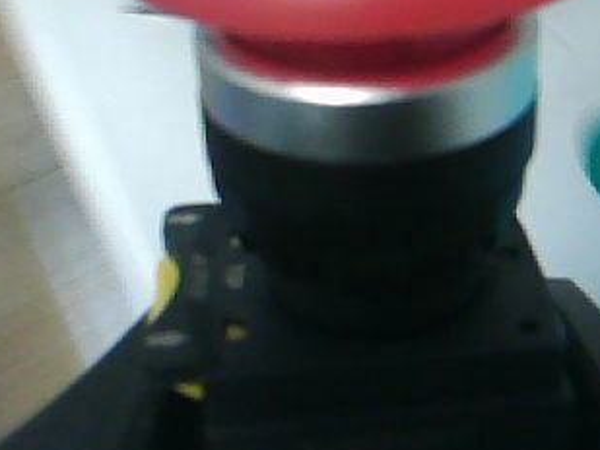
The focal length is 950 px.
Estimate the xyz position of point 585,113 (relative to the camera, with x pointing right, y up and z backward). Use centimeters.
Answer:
(10.7, 4.1, -35.1)

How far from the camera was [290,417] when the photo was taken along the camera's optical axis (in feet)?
0.289

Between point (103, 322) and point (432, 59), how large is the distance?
3.386 ft

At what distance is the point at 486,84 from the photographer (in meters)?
0.075

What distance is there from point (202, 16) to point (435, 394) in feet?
0.132

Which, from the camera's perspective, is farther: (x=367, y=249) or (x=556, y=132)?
(x=556, y=132)

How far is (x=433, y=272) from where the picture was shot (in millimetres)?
85

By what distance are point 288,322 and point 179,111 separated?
24.8cm

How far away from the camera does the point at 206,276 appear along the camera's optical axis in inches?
3.87

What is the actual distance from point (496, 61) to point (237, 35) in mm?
21

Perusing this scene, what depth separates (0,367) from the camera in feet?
3.452

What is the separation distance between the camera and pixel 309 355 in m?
0.087

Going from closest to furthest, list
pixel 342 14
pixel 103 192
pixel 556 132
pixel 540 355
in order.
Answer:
pixel 342 14 → pixel 540 355 → pixel 103 192 → pixel 556 132

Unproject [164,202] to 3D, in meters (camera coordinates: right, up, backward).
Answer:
(-0.045, 0.008, -0.322)

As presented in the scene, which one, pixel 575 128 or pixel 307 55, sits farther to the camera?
pixel 575 128

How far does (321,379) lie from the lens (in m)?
0.086

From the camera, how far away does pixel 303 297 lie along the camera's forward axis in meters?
0.088

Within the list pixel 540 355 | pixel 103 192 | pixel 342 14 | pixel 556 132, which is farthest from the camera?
pixel 556 132

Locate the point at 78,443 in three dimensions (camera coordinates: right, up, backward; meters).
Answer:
(-0.017, -0.017, -0.080)

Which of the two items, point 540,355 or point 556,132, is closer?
point 540,355

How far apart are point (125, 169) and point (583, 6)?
0.612ft

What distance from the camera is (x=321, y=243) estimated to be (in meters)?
0.082
